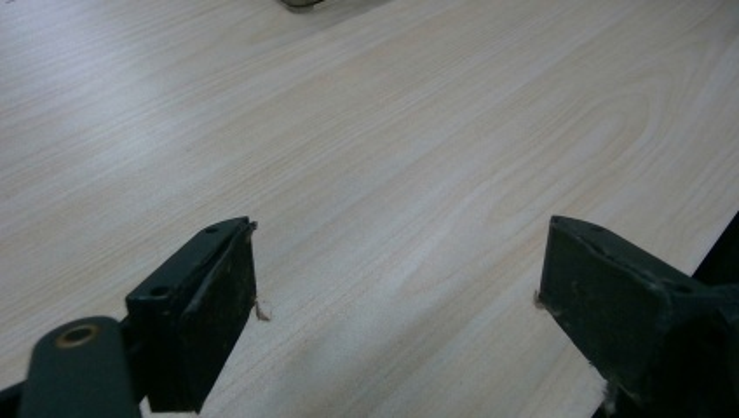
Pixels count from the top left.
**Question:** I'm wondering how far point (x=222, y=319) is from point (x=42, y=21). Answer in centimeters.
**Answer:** The distance is about 27.4 centimeters.

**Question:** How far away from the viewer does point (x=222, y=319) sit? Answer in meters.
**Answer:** 0.080 meters from the camera.

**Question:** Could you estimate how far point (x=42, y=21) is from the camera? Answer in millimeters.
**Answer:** Roughly 236 millimeters from the viewpoint.

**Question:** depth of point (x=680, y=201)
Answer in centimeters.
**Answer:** That's 16.5 centimeters.

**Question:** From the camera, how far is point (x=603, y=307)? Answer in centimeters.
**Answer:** Somewhere near 7.4 centimeters.

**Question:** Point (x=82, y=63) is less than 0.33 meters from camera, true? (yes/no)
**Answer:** yes

